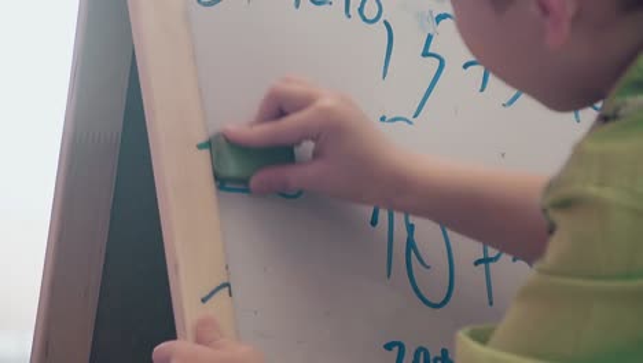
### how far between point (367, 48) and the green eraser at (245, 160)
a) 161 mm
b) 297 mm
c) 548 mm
a)

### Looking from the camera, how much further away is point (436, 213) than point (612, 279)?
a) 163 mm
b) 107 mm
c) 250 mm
c)

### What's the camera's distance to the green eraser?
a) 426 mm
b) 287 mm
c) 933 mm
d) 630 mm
c)

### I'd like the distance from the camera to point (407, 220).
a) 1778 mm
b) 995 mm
b)

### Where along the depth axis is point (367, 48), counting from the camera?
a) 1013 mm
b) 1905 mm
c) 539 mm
a)

